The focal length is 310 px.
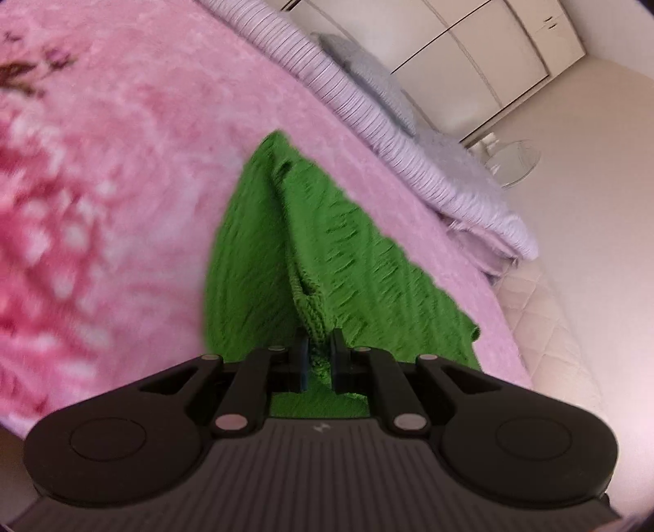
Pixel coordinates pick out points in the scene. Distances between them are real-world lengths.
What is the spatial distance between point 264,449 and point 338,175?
19.58 inches

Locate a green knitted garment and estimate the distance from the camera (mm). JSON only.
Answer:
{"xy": [348, 261], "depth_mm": 269}

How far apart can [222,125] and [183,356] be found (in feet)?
0.858

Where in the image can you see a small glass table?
[511, 164]

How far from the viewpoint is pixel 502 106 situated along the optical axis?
192.0 centimetres

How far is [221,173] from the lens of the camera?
25.2 centimetres

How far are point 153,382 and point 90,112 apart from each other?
8.34 inches

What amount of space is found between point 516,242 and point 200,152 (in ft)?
3.726

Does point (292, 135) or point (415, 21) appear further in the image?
point (415, 21)

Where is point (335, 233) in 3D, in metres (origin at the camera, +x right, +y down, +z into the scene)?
(0.013, -0.028, 0.275)

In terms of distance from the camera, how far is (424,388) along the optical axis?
0.270 ft

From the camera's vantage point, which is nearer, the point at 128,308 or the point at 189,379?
the point at 189,379

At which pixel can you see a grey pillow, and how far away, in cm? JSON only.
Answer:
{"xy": [368, 69], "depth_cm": 75.0}

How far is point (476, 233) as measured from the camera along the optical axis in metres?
1.004

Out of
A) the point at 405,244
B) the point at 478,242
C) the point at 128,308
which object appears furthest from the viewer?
the point at 478,242

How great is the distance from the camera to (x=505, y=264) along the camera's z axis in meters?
1.130

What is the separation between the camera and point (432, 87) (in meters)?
1.884

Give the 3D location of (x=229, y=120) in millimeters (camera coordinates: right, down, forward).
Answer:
(-108, -170, 326)

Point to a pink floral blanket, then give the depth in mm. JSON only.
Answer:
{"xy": [123, 171], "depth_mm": 166}

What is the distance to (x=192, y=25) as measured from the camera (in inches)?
16.14

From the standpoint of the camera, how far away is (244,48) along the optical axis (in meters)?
0.548

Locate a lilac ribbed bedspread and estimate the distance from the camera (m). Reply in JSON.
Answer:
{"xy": [368, 123], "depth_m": 0.771}
